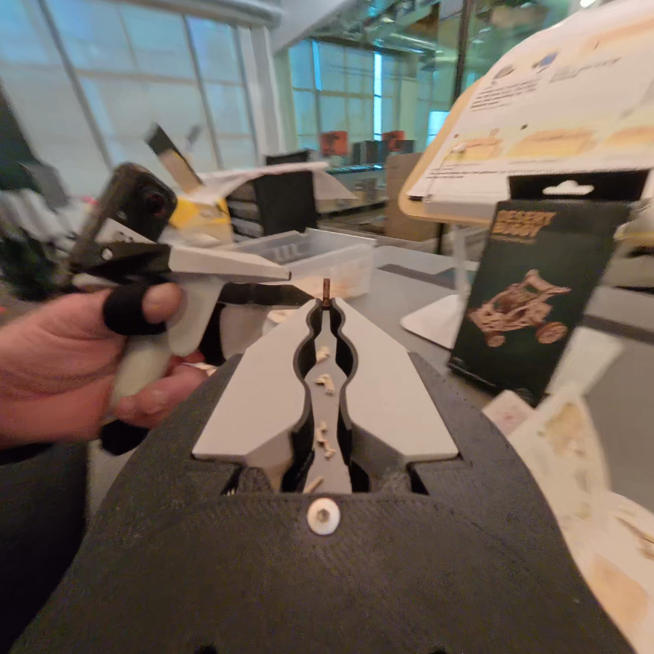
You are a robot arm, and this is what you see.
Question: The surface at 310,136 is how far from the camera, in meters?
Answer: 4.908 m

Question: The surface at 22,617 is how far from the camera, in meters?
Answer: 0.167 m

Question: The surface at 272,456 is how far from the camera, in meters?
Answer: 0.067 m

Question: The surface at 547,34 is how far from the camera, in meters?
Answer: 0.353 m

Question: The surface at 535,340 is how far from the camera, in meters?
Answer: 0.247 m

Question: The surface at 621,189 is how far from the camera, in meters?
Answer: 0.204 m

